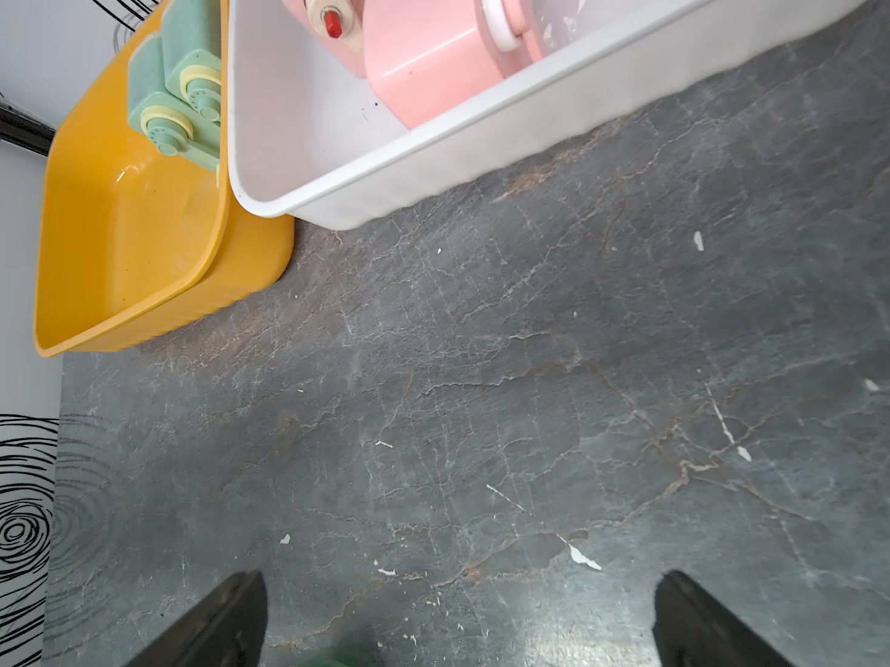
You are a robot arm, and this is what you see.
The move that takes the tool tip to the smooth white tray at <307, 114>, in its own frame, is 117 mm to the left, 107 mm up and 288 mm forward.
